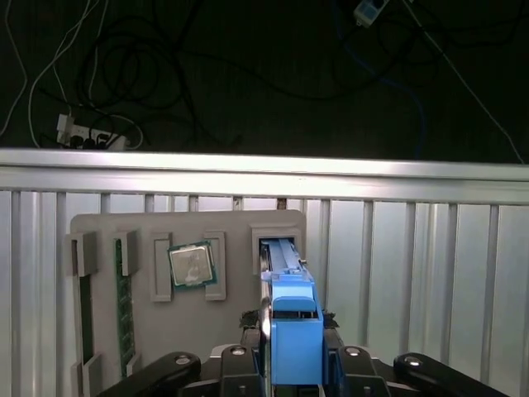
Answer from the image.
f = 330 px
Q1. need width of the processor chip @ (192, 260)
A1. 3.6 cm

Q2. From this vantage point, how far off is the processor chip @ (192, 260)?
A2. 27.7 cm

